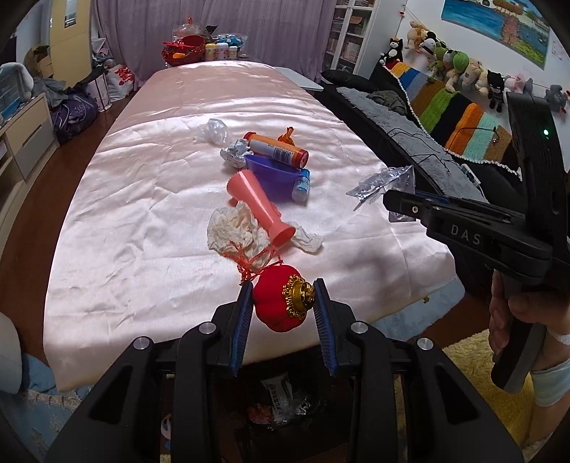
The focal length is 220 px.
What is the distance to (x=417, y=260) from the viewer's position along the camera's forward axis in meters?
0.242

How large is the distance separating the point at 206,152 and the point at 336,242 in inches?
8.97

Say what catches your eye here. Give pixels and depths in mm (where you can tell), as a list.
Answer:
- crumpled white tissue [233,228]: 210 mm
- pink-covered table [146,221]: 217 mm
- purple bowl [273,172]: 241 mm
- orange tube [277,150]: 286 mm
- clear plastic wad [213,130]
- small blue-capped bottle [302,183]: 267 mm

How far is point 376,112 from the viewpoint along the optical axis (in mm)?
1167

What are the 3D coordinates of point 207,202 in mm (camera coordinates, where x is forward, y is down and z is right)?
(248, -33, -90)

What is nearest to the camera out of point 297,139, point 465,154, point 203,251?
point 203,251

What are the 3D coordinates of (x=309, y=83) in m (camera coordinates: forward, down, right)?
(1.136, -0.898, 0.150)

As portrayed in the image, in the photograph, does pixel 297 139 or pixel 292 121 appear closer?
pixel 297 139

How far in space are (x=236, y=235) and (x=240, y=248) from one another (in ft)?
0.042

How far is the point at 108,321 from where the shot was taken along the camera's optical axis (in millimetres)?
140

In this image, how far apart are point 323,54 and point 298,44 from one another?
12.09 inches

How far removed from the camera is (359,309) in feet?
0.655

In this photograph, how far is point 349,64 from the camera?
1.600m

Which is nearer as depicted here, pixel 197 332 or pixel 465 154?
pixel 197 332

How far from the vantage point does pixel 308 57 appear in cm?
187.1

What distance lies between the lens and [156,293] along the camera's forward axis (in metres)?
0.171

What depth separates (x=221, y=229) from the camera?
0.212 m

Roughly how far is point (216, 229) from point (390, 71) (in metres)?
1.973
